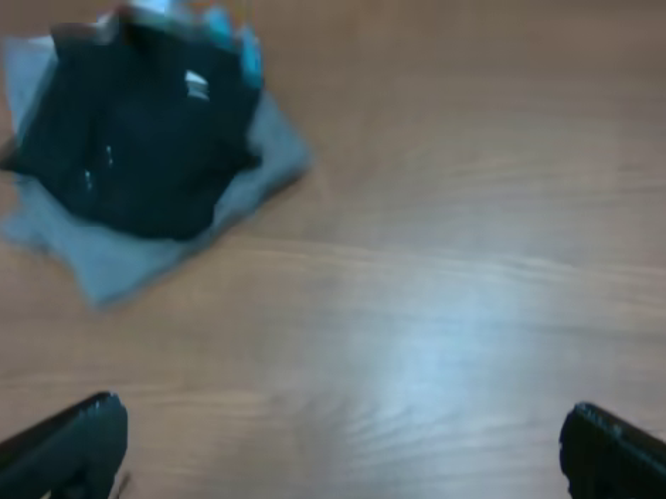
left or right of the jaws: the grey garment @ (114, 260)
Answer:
Left
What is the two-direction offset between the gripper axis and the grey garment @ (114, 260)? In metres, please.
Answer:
Left by 0.232 m and down by 0.131 m
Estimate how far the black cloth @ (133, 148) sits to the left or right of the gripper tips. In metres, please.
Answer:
Left by 0.200 m
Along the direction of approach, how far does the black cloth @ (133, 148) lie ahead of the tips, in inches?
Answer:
14.0 in
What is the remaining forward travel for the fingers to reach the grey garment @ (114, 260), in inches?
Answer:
13.2 in
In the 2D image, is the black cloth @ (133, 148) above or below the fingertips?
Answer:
Above
